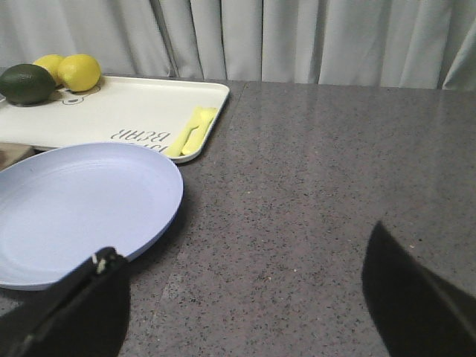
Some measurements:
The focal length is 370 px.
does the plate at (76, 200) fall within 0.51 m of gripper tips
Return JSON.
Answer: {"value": true}
